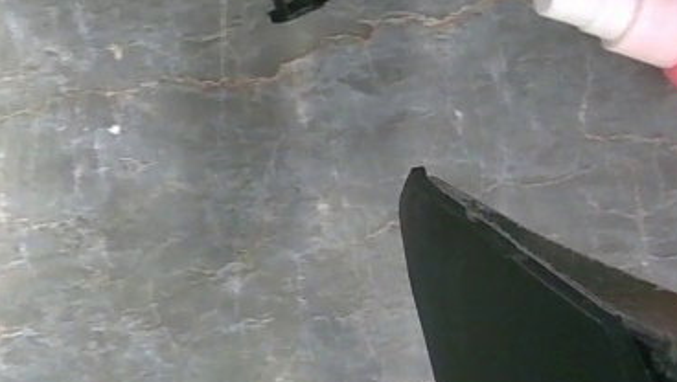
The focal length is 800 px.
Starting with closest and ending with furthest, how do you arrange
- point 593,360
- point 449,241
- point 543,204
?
point 593,360
point 449,241
point 543,204

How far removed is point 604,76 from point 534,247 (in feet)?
0.51

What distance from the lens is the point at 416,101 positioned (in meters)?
0.25

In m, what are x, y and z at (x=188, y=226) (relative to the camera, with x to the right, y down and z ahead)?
(-0.047, 0.011, 0.248)

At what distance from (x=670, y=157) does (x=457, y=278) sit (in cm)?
15.8

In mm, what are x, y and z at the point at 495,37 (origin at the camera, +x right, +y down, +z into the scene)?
(46, -46, 246)

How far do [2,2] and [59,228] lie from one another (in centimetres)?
7.3

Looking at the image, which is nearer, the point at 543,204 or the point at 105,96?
the point at 105,96

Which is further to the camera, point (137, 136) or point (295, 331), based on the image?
point (295, 331)

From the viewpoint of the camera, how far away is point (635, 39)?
0.743 ft

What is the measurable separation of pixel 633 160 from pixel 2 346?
20.5 centimetres

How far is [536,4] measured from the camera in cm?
23.4

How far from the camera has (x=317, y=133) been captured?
0.25 meters

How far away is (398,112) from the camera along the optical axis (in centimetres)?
24.8

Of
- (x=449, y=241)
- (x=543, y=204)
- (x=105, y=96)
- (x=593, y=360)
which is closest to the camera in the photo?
(x=593, y=360)

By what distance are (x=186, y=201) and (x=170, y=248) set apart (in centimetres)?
1.6

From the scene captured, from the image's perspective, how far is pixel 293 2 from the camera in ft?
0.72

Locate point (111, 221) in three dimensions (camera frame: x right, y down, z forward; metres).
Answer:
(-0.072, 0.010, 0.245)

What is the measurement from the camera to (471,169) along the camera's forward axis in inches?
10.03

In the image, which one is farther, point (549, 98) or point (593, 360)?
point (549, 98)

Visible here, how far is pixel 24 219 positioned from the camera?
242 mm

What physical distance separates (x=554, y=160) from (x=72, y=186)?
0.485 feet

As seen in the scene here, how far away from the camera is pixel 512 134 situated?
0.832 feet
